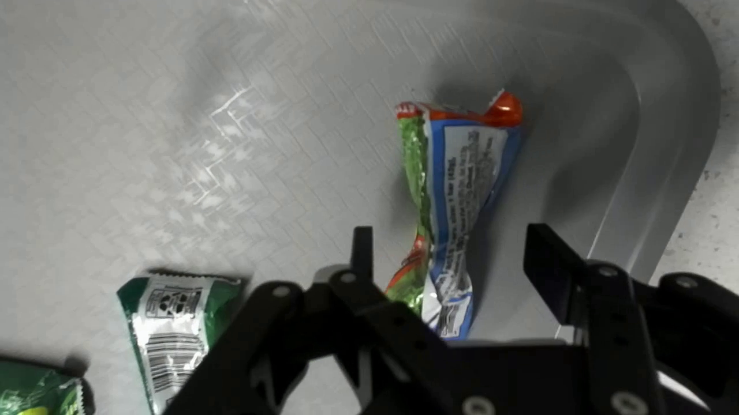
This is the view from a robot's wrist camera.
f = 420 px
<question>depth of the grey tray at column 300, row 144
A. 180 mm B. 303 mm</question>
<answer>A. 180 mm</answer>
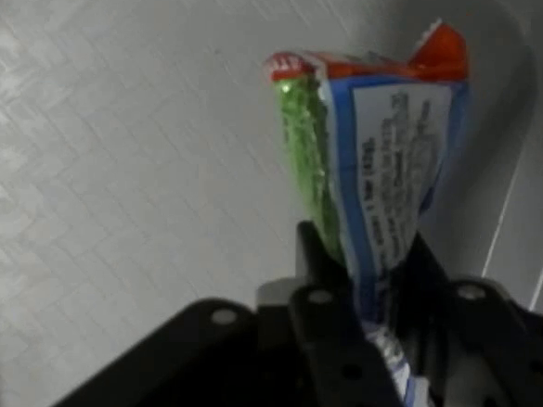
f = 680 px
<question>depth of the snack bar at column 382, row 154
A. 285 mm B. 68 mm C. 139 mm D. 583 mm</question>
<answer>C. 139 mm</answer>
